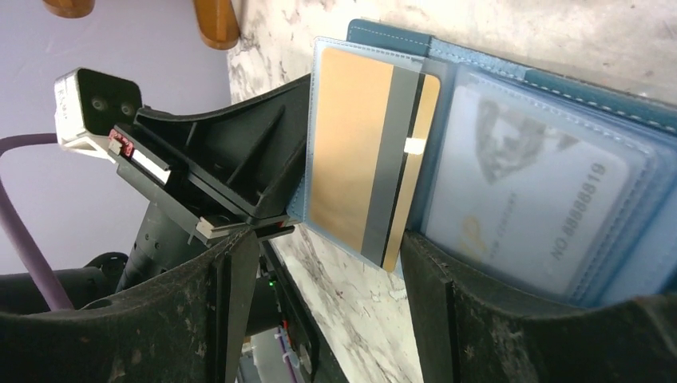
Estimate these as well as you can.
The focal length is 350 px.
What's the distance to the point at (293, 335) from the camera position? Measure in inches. 15.3 inches.
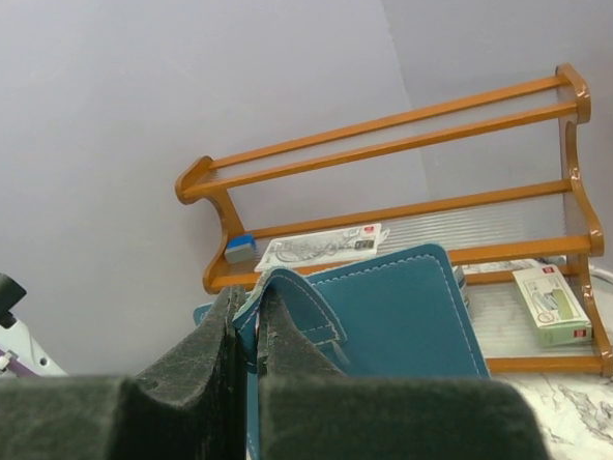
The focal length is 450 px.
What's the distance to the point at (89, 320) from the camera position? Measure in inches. 28.6 inches.
